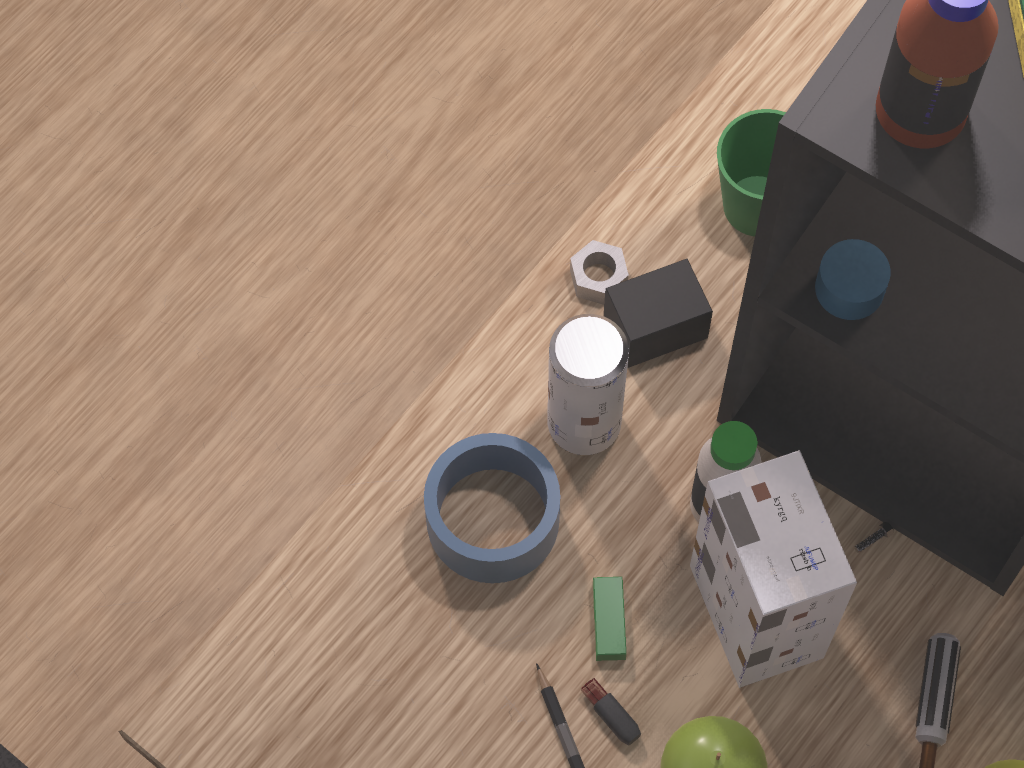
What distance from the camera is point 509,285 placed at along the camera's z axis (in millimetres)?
2548

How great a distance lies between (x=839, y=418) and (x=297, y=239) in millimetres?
1109

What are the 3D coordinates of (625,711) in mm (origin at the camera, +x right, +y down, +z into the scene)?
(77, 221, 1506)

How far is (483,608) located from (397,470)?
120 millimetres

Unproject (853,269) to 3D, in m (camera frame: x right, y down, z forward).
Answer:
(0.211, -0.071, 1.376)

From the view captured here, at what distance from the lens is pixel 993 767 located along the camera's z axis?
4.774 feet

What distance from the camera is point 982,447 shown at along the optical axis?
1.582 m

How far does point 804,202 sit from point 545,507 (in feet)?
1.091

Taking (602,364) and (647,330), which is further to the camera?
(647,330)

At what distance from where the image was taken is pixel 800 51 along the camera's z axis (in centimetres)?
172.2

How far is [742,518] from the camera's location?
1393mm

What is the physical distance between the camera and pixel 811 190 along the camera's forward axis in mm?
1353

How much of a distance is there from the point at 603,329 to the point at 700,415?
153 mm

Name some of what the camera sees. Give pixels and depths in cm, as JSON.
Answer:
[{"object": "box", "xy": [770, 568], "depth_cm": 138.0}, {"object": "block", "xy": [659, 311], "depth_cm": 158.4}]

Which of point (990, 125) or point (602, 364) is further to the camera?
point (602, 364)

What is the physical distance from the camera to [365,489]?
158.4cm

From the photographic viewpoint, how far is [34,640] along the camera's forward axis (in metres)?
2.387
